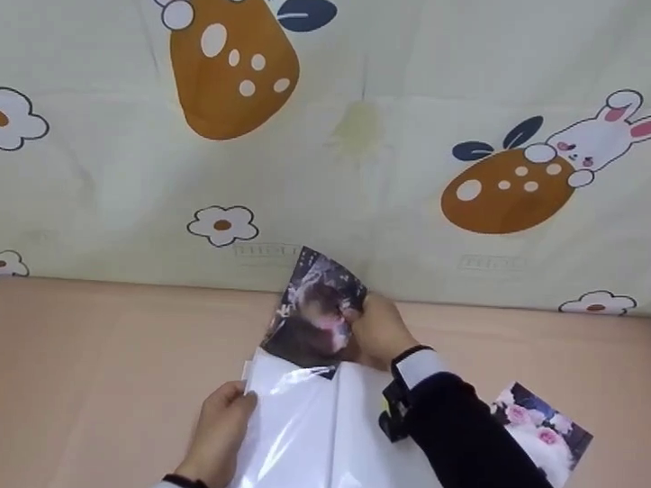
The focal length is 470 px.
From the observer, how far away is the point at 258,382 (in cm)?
55.7

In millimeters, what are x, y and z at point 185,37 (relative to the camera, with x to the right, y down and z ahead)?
(-119, -175, 383)

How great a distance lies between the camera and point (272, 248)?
62.3 cm

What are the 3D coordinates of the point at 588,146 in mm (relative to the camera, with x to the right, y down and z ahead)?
(246, -92, 462)

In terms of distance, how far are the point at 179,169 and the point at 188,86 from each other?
4.59 inches

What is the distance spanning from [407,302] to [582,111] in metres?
0.337

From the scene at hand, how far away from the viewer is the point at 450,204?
53.3 cm

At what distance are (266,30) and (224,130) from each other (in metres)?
0.100

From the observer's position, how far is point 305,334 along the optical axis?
606mm

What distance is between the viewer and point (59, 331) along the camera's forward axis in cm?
63.4

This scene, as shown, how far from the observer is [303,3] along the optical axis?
12.41 inches

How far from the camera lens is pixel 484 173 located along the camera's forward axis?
1.647 feet

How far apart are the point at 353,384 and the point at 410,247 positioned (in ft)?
0.592

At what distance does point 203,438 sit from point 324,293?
9.19 inches

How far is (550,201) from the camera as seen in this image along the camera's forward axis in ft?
1.729

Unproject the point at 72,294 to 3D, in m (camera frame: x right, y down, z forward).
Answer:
(-0.380, 0.075, 0.678)

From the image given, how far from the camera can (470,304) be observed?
2.269 ft

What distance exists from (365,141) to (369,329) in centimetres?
21.2
